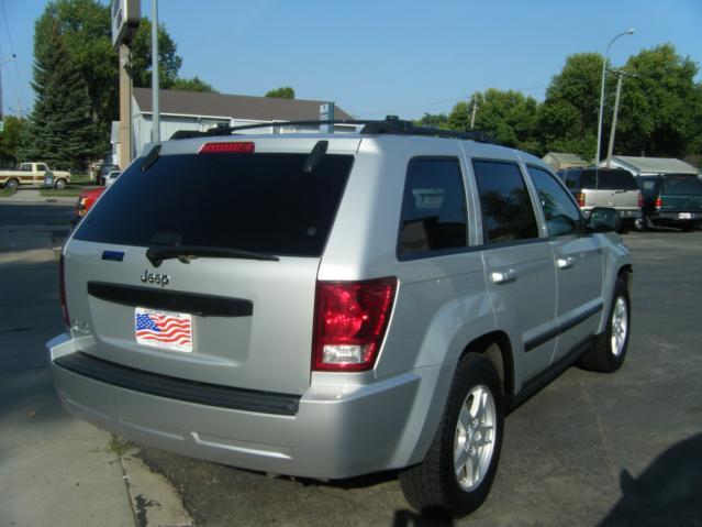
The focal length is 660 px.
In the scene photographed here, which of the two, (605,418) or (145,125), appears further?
(145,125)

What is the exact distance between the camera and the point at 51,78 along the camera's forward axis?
54.7 m

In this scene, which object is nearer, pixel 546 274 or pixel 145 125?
pixel 546 274

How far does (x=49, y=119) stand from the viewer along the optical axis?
5512 cm

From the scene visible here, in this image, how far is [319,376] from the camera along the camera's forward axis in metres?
2.55

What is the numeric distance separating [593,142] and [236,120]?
121ft

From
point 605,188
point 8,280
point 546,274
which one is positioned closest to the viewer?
point 546,274

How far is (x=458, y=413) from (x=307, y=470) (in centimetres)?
80

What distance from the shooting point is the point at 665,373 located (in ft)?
18.7

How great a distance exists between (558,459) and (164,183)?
2.73 metres

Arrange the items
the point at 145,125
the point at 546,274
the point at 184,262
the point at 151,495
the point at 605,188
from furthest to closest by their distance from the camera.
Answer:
the point at 145,125, the point at 605,188, the point at 546,274, the point at 151,495, the point at 184,262

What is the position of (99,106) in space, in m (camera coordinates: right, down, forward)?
(-28.82, -18.00, 75.88)

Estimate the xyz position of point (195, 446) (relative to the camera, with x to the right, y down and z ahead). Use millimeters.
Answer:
(-655, 766, 2781)

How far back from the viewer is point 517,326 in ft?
11.7

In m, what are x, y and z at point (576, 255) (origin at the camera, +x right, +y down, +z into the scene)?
(1.55, -0.05, 4.55)

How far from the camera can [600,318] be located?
515cm

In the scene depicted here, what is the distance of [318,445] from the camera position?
8.29 ft

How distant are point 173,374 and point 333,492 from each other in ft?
3.77

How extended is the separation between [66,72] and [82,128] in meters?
4.78

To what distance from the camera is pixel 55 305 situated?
25.9 ft

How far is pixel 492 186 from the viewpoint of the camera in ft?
12.2

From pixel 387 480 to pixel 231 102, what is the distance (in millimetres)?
46476

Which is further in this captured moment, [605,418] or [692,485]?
[605,418]
